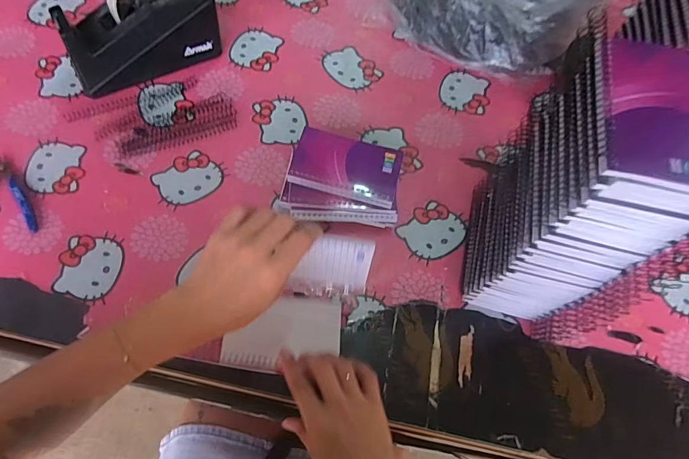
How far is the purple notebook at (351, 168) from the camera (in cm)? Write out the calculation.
Endpoints: (292, 153), (398, 181)
True size: about 13.3 cm
Size in pixels = sqrt((398 - 292)^2 + (181 - 153)^2) = 110 px
Focal length: about 410 px
Distance = focal length * true size / size in pixels = 410 * 13.3 / 110 = 49.6 cm
